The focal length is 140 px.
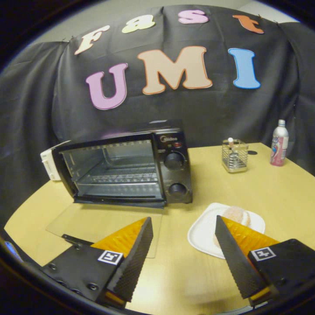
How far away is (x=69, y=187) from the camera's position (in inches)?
13.23

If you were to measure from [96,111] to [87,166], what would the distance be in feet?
1.704

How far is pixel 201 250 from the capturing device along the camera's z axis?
17.6cm

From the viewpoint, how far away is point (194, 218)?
264mm

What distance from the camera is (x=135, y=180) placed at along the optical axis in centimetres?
37.0

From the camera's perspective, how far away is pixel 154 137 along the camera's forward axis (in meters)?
0.243

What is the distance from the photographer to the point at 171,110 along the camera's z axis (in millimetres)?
688

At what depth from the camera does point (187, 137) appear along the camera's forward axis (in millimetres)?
726

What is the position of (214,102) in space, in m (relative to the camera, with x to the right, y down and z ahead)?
(0.273, -0.323, 0.625)

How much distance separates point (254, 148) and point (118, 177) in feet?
1.969

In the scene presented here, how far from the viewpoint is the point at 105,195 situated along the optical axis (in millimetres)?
363

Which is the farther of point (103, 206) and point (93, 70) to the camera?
point (93, 70)

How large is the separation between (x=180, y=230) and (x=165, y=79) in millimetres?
722

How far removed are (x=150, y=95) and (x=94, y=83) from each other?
1.278 feet

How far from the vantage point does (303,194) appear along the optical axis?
8.23 inches

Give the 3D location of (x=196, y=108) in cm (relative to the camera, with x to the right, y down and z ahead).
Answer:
(18.5, -28.2, 65.9)

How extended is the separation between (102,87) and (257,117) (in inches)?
35.14

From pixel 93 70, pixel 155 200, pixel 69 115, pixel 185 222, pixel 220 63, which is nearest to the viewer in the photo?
pixel 185 222

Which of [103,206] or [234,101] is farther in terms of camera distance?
[234,101]

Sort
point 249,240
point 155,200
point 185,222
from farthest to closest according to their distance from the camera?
point 155,200 > point 185,222 > point 249,240

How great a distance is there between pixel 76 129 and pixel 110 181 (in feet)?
2.235

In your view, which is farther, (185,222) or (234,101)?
(234,101)

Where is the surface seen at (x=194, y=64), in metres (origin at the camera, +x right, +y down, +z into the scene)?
(0.152, -0.542, 0.561)
